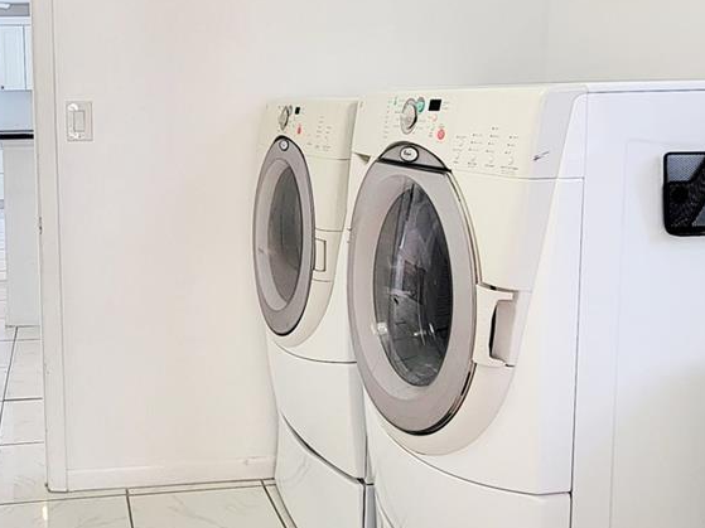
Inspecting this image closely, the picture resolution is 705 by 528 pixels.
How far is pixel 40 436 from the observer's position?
2561mm

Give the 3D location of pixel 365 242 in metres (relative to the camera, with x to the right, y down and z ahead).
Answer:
(0.00, -0.05, 1.67)

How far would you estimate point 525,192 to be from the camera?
3.95 ft

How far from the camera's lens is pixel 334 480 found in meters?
1.93

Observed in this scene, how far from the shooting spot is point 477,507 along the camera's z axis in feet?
4.60

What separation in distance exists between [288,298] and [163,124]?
644 mm

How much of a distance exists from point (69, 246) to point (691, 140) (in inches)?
62.3

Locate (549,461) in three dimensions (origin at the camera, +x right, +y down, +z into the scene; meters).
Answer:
(0.27, 0.30, 1.32)

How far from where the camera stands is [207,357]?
2.35m

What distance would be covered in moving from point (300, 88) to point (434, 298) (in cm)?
104

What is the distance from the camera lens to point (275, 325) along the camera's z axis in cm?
211

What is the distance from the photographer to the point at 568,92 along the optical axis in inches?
47.4

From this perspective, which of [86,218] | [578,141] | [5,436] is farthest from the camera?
[5,436]

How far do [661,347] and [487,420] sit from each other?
0.95 feet

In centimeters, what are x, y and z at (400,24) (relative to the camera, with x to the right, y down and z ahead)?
(12, -75, 238)

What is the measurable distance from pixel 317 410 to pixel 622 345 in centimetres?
83

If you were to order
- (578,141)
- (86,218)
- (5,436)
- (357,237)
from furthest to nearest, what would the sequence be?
1. (5,436)
2. (86,218)
3. (357,237)
4. (578,141)

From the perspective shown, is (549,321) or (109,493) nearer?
(549,321)

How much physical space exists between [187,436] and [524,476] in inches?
52.5

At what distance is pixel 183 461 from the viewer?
2.39 meters

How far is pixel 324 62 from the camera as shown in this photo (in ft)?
7.56

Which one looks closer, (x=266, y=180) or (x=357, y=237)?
(x=357, y=237)

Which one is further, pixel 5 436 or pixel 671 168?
pixel 5 436
